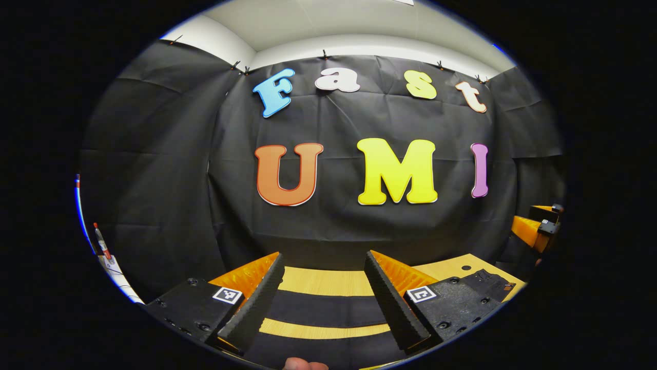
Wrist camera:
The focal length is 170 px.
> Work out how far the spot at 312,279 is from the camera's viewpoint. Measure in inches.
I'd say 23.2 in.
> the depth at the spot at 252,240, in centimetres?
69.7 cm, roughly.
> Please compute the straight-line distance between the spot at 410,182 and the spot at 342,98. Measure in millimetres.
It's about 531 mm.
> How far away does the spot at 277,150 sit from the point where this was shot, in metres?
I'd say 0.694 m.
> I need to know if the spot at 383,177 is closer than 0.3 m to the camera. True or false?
False
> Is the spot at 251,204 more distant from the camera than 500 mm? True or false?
True
